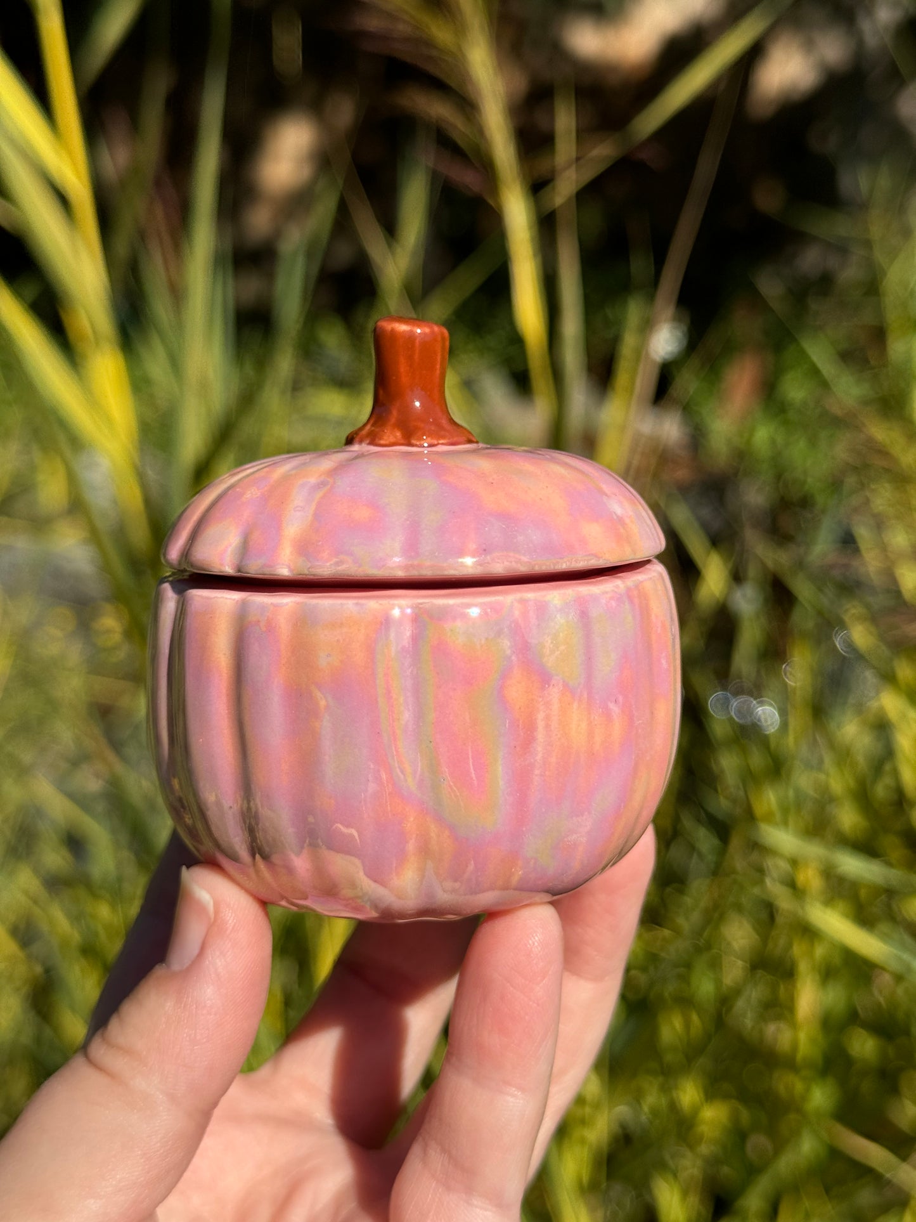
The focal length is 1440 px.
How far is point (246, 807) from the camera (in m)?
0.215
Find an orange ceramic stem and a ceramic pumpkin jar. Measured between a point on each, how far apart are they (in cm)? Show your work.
Orange ceramic stem: at (411, 389), depth ≈ 23.4 cm
Ceramic pumpkin jar: at (414, 666), depth ≈ 20.7 cm
Offset across the image ≈ 4.4 cm
Depth offset = 23.4 − 20.7 = 2.7 cm
Distance = √(offset across the image² + depth offset²) = √(4.4² + 2.7²) = 5.2 cm
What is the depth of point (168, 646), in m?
0.222
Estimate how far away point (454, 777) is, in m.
0.209
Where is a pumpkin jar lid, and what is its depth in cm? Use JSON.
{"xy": [412, 498], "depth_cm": 21.1}
